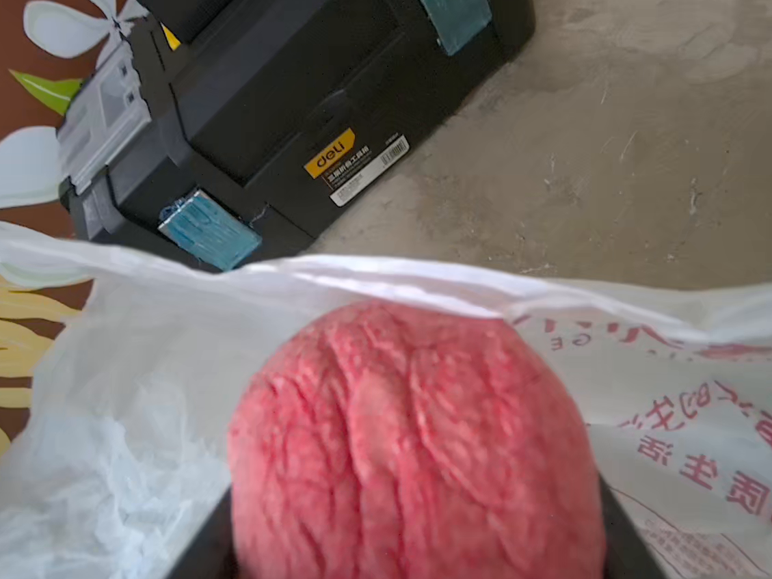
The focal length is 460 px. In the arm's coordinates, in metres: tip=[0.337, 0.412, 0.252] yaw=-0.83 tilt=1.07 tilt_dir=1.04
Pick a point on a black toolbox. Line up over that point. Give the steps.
Black toolbox: at (318, 38)
Spot straight below the gripper: (372, 496)
Error right in the picture ≈ -0.086 m
Error up in the picture ≈ 0.269 m
Picture right, in the arm's axes = (cos(yaw), sin(yaw)) = (cos(-0.83), sin(-0.83)) = (0.675, -0.738)
Picture up, in the arm's axes = (-sin(yaw), cos(yaw)) = (0.738, 0.675)
Move = error right * picture right + error up * picture up = -0.086 * (0.675, -0.738) + 0.269 * (0.738, 0.675) = (0.140, 0.245) m
Goal = tip + move = (0.337, 0.412) + (0.140, 0.245) = (0.477, 0.657) m
Length of the move = sqrt(0.140^2 + 0.245^2) = 0.282 m
Lined up already (within 0.02 m)? 0.282 >= 0.02, so no
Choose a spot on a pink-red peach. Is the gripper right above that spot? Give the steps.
Pink-red peach: at (416, 449)
Spot straight below the gripper: (372, 496)
Error right in the picture ≈ 0.020 m
Error up in the picture ≈ 0.004 m
Picture right, in the arm's axes = (cos(yaw), sin(yaw)) = (cos(-0.83), sin(-0.83)) = (0.675, -0.738)
Picture up, in the arm's axes = (-sin(yaw), cos(yaw)) = (0.738, 0.675)
Move = error right * picture right + error up * picture up = 0.020 * (0.675, -0.738) + 0.004 * (0.738, 0.675) = (0.016, -0.012) m
Goal = tip + move = (0.337, 0.412) + (0.016, -0.012) = (0.353, 0.400) m
Length of the move = sqrt(0.016^2 + (-0.012)^2) = 0.02000 m
Lined up (within 0.02 m)? 0.02000 >= 0.02, so no
